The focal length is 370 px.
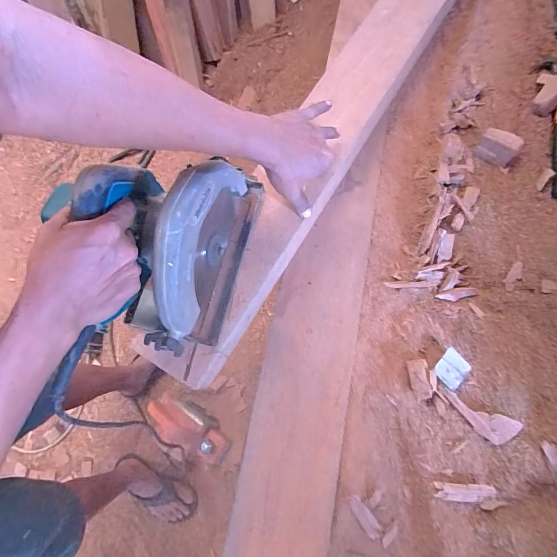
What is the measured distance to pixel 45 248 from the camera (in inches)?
12.22

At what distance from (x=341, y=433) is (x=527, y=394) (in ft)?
0.841

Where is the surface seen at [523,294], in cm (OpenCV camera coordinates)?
(35.8, 2.3, 53.9)

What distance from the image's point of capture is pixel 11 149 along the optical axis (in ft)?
5.816

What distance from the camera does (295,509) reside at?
46.3 cm

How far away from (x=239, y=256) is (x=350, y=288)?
0.174 m

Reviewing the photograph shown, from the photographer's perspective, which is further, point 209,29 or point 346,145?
point 209,29

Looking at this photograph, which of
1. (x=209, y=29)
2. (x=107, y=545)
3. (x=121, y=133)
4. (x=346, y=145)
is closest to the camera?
(x=121, y=133)

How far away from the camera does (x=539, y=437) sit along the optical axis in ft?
1.554

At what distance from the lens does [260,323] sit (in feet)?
4.208

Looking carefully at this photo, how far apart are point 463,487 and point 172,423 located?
81.3 centimetres

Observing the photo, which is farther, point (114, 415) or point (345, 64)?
point (114, 415)

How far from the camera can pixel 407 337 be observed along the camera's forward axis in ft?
1.680

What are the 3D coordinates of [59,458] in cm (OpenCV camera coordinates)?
(-72.5, 59.4, 121.8)

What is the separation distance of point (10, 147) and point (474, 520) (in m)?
2.218

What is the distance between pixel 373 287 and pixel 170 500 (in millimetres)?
957

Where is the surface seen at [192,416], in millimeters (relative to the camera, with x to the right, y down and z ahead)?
(-254, 408, 1092)

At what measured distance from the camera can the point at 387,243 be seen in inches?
22.41

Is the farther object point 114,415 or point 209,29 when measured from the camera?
point 209,29

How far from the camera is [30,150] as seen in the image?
1.745m

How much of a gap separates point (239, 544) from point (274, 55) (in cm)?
187.8

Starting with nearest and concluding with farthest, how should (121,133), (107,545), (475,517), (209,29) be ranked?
1. (121,133)
2. (475,517)
3. (107,545)
4. (209,29)

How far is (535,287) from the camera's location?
0.536 metres
